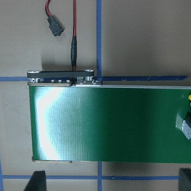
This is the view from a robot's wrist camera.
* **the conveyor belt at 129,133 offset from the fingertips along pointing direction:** 250 millimetres
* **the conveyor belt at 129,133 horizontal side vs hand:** right
